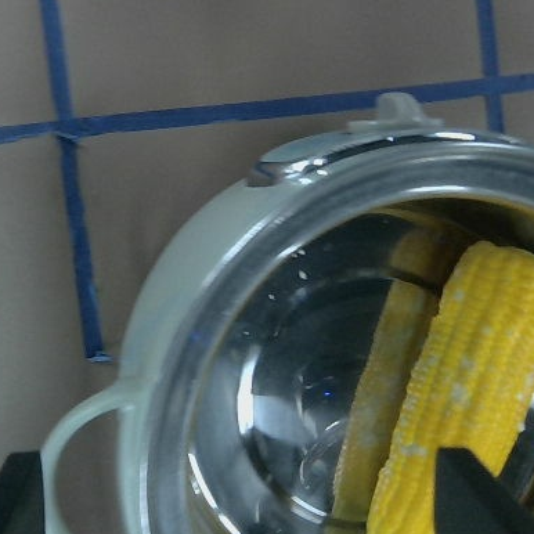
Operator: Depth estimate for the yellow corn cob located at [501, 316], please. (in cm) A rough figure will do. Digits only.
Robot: 27
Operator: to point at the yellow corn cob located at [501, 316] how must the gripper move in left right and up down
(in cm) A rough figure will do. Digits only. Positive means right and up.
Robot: 12, 1
